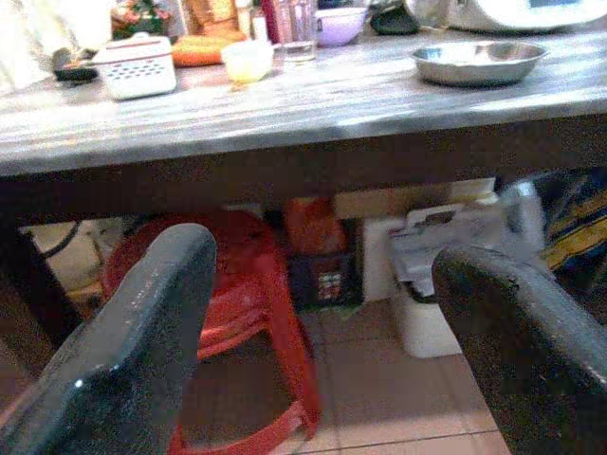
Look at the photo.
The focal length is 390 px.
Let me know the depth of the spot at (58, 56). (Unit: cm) 92.9 cm
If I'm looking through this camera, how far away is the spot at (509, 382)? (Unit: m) 0.073 m
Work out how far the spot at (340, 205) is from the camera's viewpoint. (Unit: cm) 103.3 cm
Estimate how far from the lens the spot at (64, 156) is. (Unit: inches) 15.7 in
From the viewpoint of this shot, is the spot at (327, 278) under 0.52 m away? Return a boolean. False
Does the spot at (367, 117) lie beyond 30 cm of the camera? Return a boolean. True
